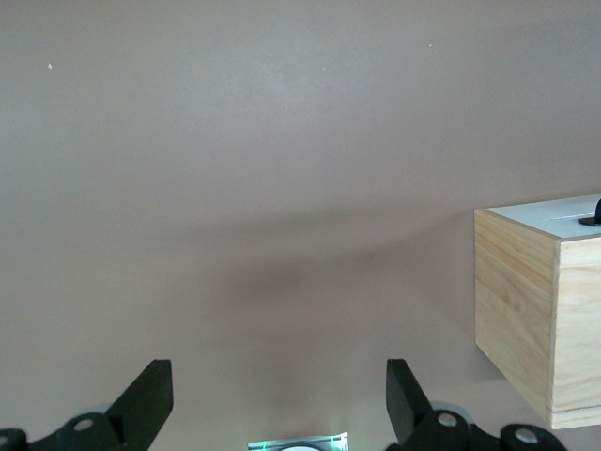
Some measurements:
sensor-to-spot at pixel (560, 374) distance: 45.0 centimeters
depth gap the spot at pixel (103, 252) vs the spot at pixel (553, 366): 15.6 centimeters
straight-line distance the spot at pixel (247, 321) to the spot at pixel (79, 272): 29.7 centimeters
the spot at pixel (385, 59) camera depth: 54.0 centimeters
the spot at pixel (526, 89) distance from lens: 55.7 centimeters
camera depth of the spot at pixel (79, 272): 61.2 centimeters
